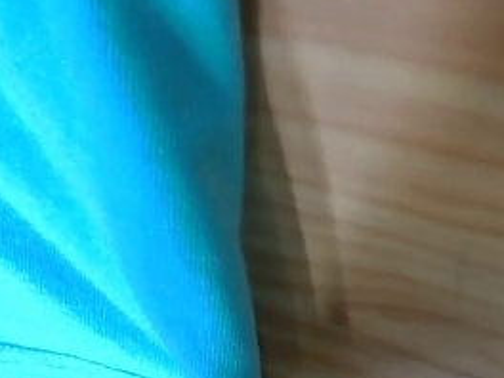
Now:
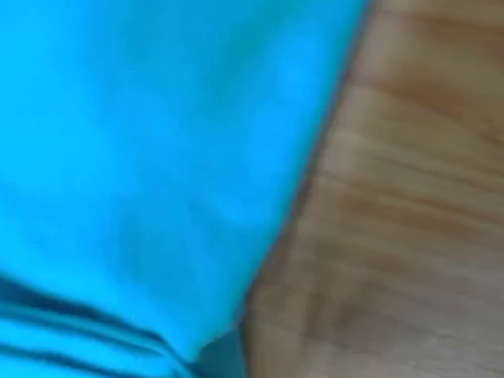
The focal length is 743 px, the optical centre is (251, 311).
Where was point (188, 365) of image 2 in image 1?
moved
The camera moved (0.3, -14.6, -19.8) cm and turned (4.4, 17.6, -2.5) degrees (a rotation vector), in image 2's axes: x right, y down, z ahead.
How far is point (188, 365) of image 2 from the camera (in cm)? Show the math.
Same point in image 1: it moved, so can't triangulate
Depth ≈ 15.1 cm
